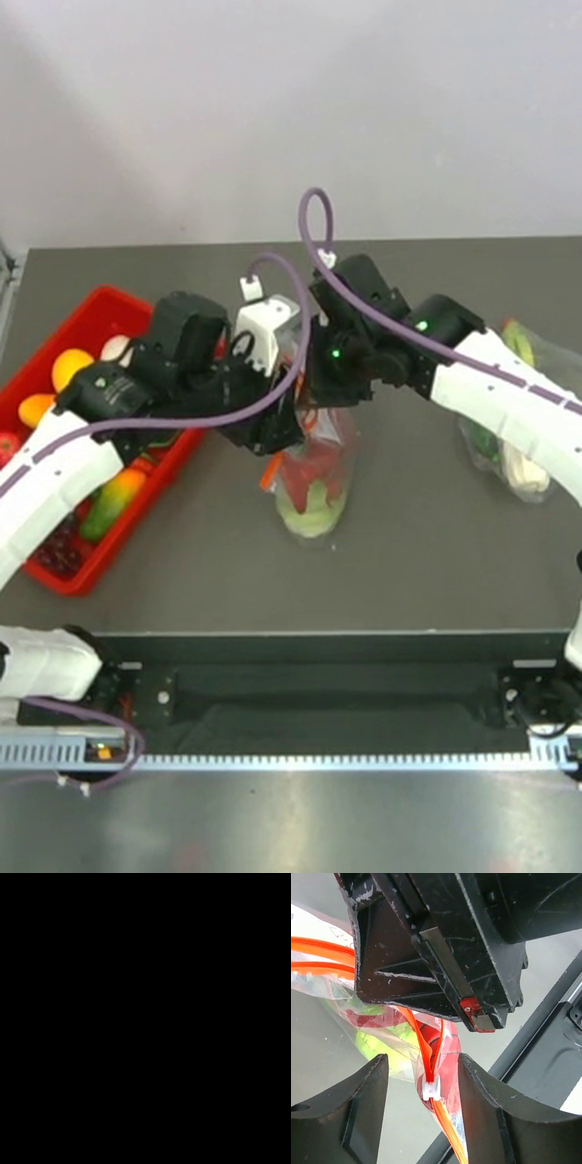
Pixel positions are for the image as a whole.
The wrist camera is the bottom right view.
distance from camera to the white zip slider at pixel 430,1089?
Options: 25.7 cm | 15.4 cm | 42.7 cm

15.4 cm

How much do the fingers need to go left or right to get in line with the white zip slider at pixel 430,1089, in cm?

0.5 cm to the right.

